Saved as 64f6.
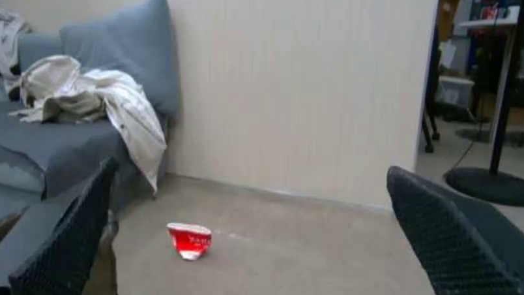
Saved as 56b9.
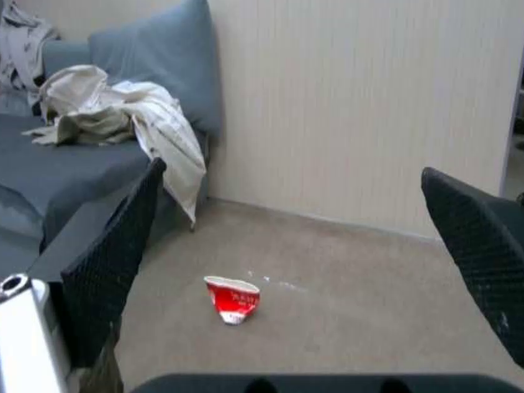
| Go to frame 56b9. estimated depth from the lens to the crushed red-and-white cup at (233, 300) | 82 cm |
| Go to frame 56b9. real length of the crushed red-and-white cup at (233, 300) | 13 cm |
